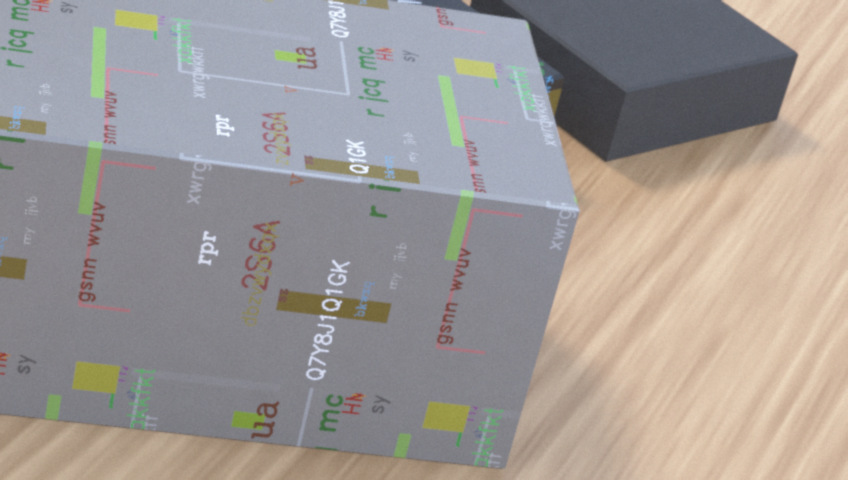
(1) Give me the depth of the box seen at (653,69).
Solution: 595 mm
(2) How far is the spot at pixel (259,47) away from the box seen at (653,69)?
Solution: 150 mm
(3) Tell which is farther away: the spot at pixel (512,227) or the spot at pixel (444,5).
Solution: the spot at pixel (444,5)
(4) Need depth of the spot at pixel (408,433) from the camera.
Solution: 473 mm
(5) What's the length of the vector from the spot at pixel (444,5) to the spot at pixel (512,227)?
Solution: 151 mm
